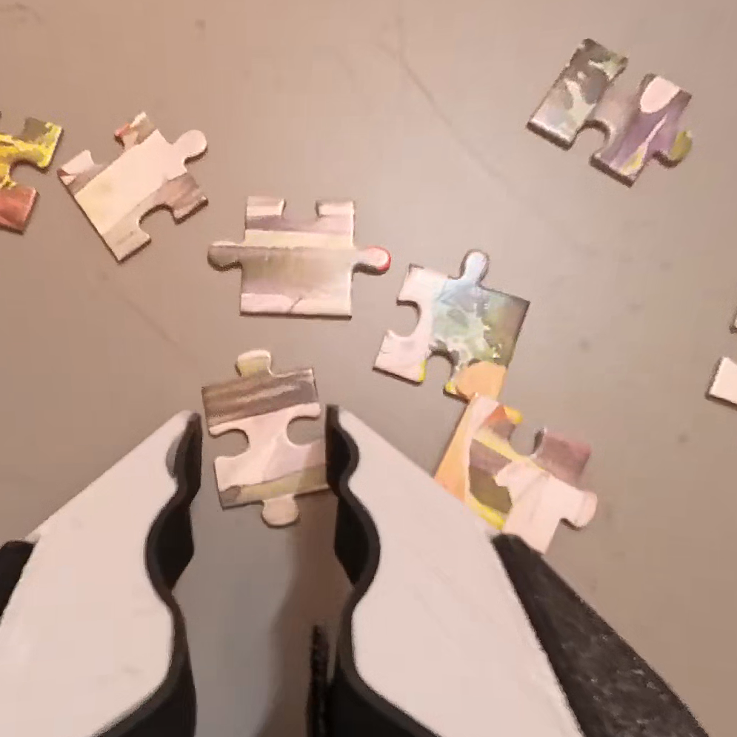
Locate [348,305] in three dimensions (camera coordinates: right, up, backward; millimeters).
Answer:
(-7, 16, -173)

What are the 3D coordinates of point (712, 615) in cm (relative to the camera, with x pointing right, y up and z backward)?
(8.7, -6.5, -16.1)

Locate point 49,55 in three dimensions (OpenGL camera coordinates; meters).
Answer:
(-0.097, 0.092, -0.186)

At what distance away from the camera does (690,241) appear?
0.625ft

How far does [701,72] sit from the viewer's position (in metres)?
0.205

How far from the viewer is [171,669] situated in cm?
6.4

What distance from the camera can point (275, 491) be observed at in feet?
0.512

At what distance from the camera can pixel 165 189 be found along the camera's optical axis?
17.7 cm

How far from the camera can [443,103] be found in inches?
7.66

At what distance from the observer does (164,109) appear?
185 millimetres

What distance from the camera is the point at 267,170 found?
18.3 centimetres

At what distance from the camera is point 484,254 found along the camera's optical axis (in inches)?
7.17

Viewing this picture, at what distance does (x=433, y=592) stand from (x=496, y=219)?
12.9cm
